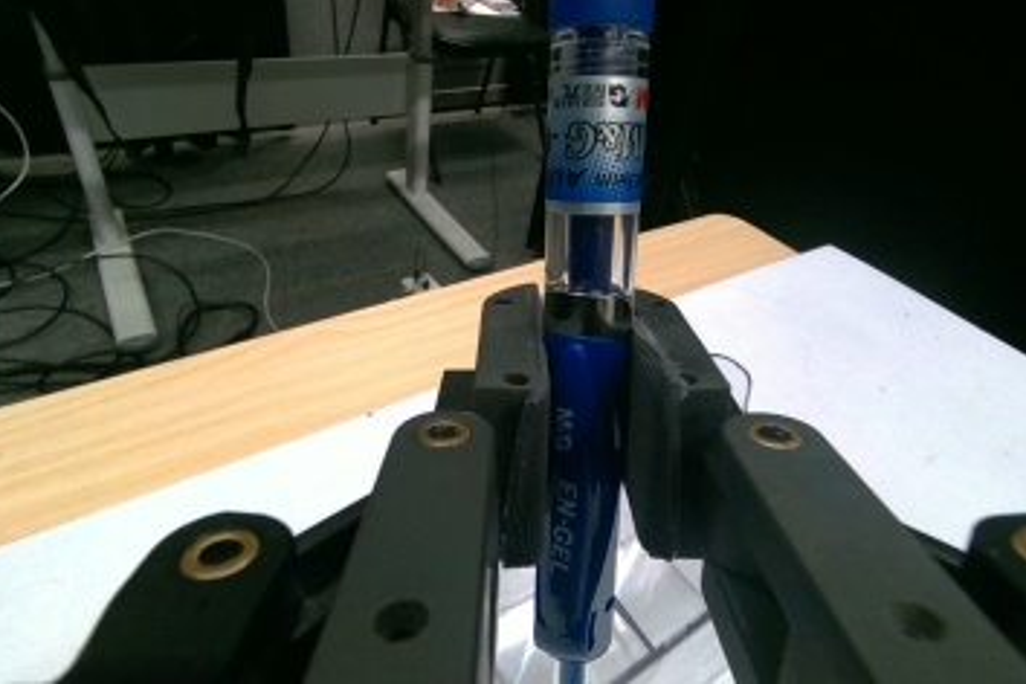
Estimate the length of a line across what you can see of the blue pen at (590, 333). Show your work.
Real size ≈ 1.3 cm
Edge pixels: (546, 332), (627, 335)
Apparent size = sqrt((627 - 546)^2 + (335 - 332)^2) = 81 px
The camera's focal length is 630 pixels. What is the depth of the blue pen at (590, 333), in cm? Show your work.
Distance = focal length * real size / apparent size = 630 * 1.3 / 81 = 10.1 cm
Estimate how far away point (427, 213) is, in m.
1.666
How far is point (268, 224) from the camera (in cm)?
157.1
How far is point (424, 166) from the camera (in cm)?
167.3
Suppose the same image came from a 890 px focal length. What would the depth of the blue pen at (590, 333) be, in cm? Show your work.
Distance = focal length * real size / apparent size = 890 * 1.3 / 81 = 14.3 cm
